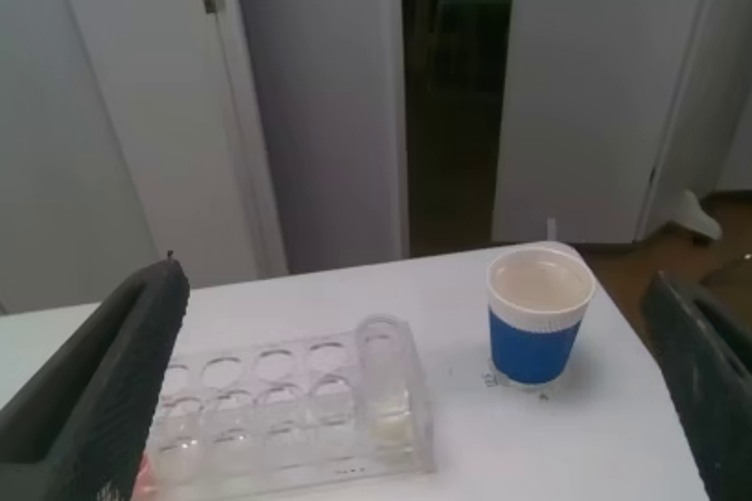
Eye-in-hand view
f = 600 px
How wide does the blue-banded paper cup measure, in centimetres? Number only. 6.2
How long is the blue-banded paper cup, in centimetres? Number only. 10.5
what is distance of the blue-banded paper cup to the camera
I need it in centimetres. Number only. 43.7
